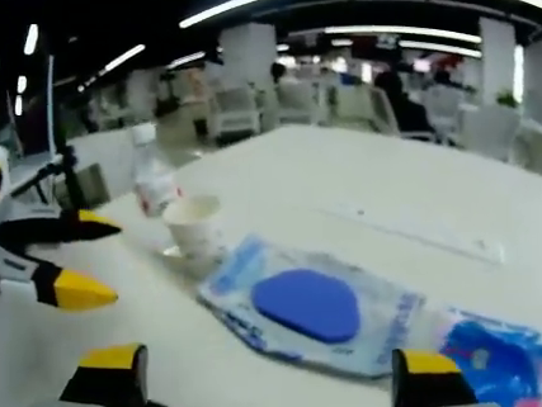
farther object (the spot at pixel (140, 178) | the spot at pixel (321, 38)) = The spot at pixel (321, 38).
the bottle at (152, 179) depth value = 303 millimeters.
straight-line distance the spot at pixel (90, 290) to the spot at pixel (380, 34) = 3467 millimeters.
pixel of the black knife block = Black knife block not found.
